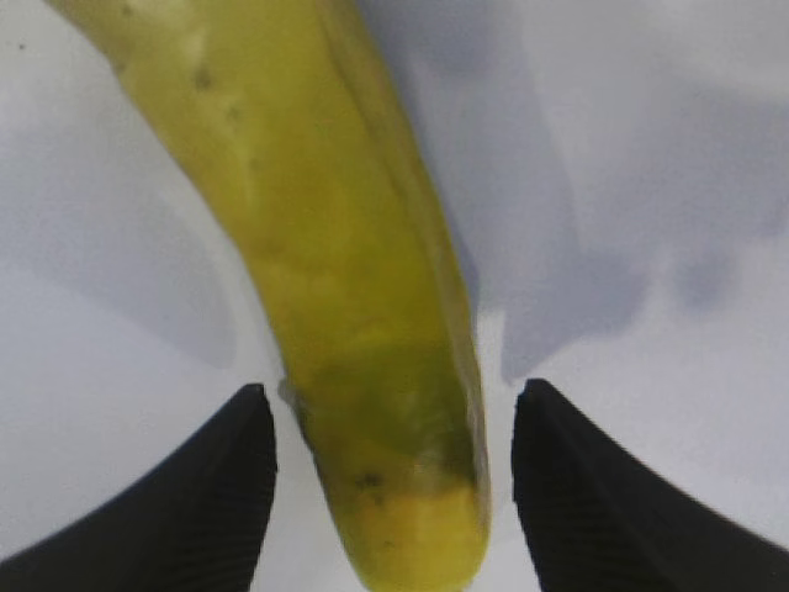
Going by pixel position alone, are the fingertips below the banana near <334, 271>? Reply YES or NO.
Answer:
YES.
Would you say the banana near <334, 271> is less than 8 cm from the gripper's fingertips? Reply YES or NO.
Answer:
YES.
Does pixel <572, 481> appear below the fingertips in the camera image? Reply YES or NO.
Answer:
YES.
